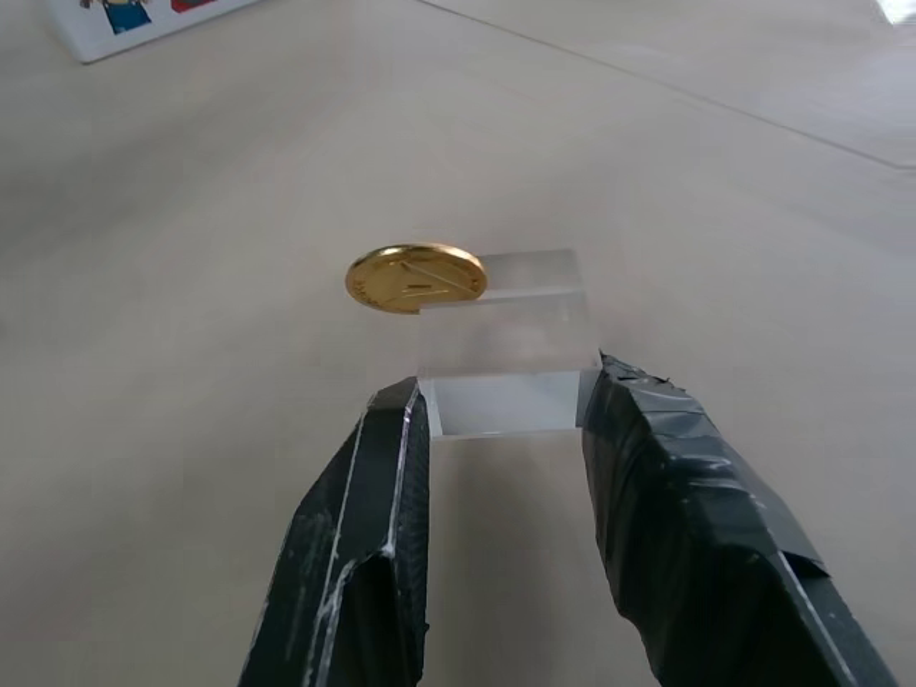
How much does the gold coin measure along its longest side? 0.026 metres.
